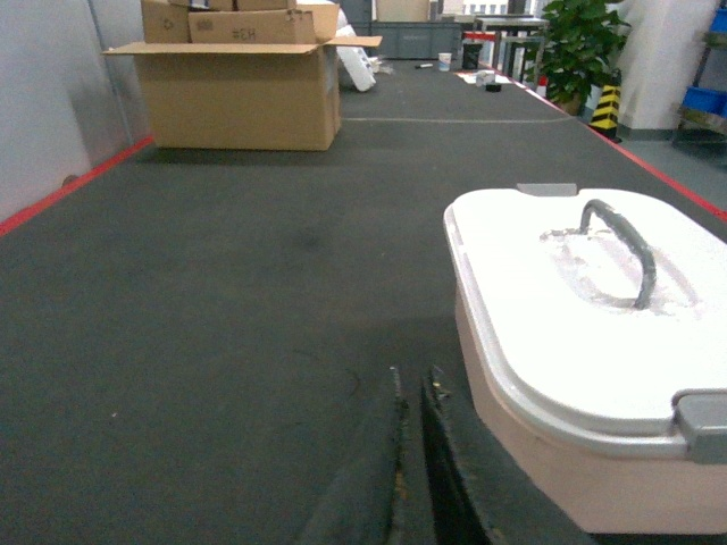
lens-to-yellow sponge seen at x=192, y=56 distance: not found
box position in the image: x=592, y=376
